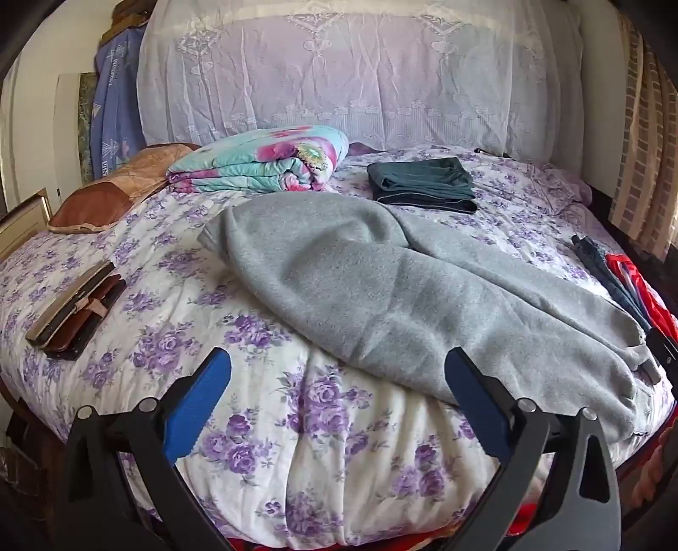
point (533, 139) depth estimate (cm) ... 67.4
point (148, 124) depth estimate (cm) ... 75.0
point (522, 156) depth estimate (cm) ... 72.6
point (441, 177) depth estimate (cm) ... 58.8
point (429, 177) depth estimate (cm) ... 59.0
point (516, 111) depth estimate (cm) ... 62.9
